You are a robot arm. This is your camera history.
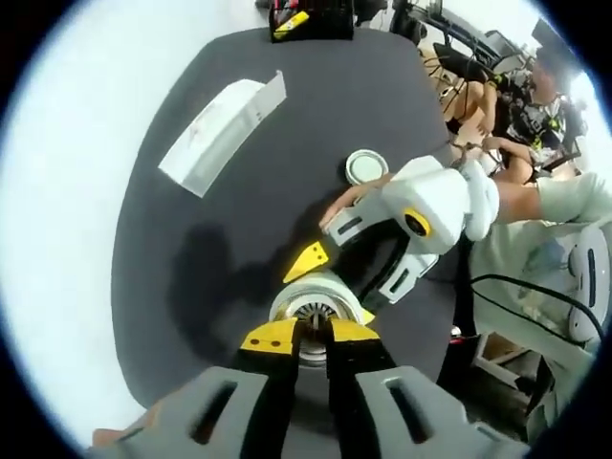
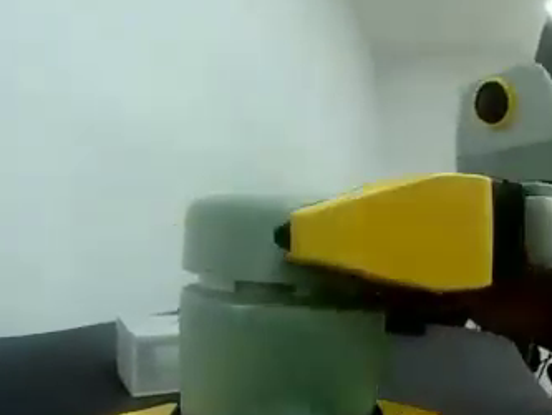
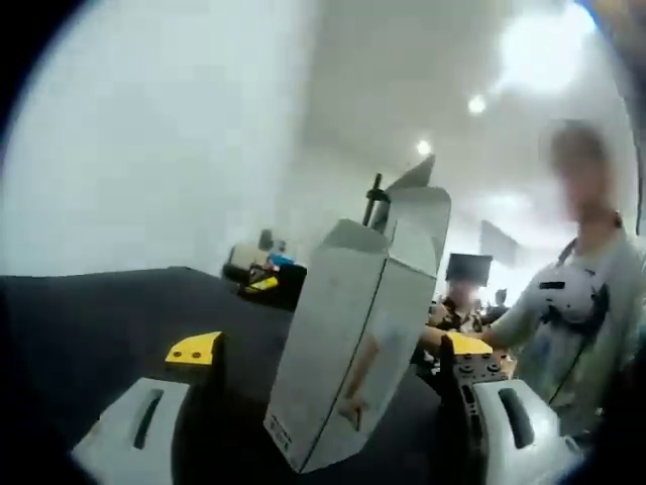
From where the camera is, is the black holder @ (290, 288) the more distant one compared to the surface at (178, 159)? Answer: yes
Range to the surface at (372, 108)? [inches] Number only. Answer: 68.3
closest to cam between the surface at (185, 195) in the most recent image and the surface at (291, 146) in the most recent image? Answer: surface at (185, 195) in the most recent image
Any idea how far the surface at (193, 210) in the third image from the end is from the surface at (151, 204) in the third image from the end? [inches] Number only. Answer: 4.7
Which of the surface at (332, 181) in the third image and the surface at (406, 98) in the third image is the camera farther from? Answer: surface at (332, 181) in the third image
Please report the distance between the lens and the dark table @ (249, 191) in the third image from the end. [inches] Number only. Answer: 11.5
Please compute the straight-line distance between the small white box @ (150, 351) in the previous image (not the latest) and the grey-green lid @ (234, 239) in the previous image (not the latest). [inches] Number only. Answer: 10.4
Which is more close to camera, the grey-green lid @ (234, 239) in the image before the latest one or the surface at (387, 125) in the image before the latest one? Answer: grey-green lid @ (234, 239) in the image before the latest one
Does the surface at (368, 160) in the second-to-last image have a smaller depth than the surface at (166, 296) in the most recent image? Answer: no
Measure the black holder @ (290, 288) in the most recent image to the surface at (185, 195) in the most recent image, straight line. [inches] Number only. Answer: 18.1
